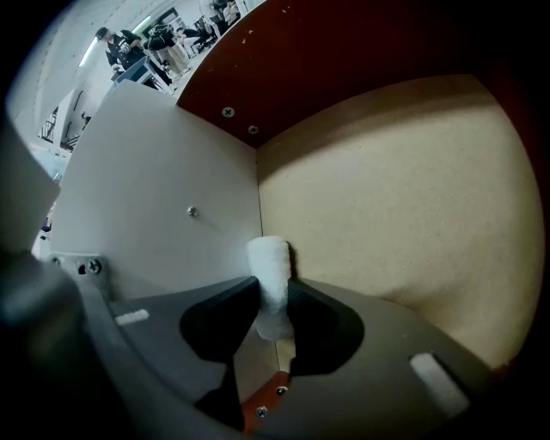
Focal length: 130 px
> Point to the small white cylinder, then give the depth in cm.
(268, 263), 10 centimeters
